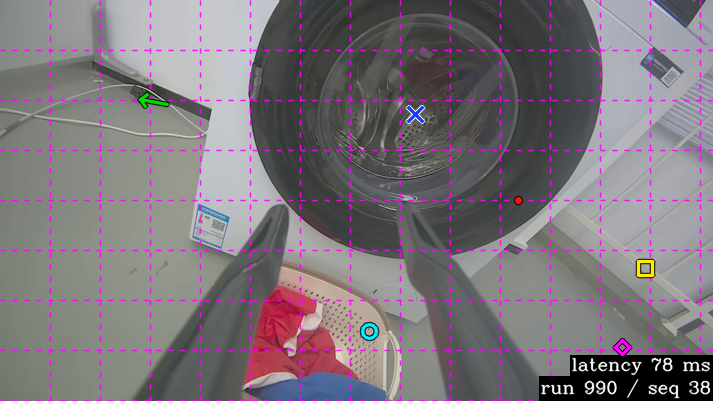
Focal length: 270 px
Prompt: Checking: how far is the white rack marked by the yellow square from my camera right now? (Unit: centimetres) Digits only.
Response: 144.3

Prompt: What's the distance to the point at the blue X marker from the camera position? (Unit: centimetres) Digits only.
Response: 46.6

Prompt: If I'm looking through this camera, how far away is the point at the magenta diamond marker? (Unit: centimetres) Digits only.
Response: 109.1

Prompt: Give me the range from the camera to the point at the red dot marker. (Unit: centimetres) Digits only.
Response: 43.8

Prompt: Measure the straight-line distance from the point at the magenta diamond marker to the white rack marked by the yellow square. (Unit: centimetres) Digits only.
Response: 65.1

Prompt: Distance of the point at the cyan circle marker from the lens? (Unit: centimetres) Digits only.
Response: 55.3

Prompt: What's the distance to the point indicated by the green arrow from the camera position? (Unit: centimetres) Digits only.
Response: 98.8

